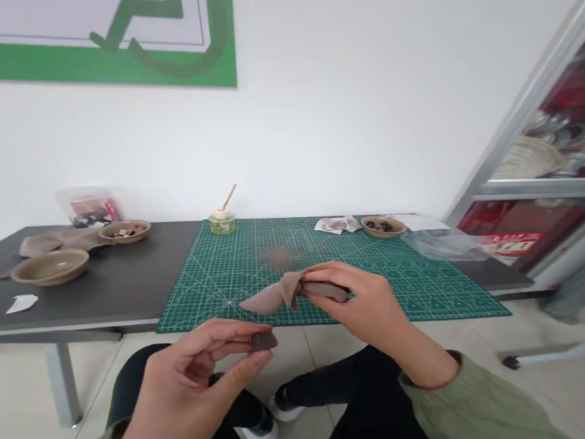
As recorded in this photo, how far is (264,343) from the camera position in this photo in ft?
0.640

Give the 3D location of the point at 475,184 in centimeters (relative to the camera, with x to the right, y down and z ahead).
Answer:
(56.7, -14.2, 80.1)

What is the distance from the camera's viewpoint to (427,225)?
0.684 metres

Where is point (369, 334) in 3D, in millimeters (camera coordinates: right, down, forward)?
(78, 158, 245)

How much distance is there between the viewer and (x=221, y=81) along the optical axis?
1.671 feet

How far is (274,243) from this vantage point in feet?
1.964

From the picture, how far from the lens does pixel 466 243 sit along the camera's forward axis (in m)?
0.618

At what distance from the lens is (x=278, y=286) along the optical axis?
0.278 meters

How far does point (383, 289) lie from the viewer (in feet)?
0.825

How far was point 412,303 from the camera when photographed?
43.9 centimetres

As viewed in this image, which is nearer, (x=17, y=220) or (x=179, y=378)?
(x=179, y=378)

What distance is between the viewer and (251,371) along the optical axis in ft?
0.608

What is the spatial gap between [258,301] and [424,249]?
47.4 cm

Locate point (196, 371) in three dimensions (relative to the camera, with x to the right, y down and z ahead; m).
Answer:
(-0.088, 0.184, 0.203)

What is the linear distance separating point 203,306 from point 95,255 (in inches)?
12.45

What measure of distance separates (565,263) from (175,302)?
173.2cm

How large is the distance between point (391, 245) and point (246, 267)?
373 mm

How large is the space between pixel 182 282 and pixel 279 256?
0.216m

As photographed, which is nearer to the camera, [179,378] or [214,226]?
[179,378]

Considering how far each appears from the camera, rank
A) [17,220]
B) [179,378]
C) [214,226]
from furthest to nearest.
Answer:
[17,220] > [214,226] > [179,378]

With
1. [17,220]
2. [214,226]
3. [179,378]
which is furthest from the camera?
[17,220]

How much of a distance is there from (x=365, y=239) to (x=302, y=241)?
0.545ft
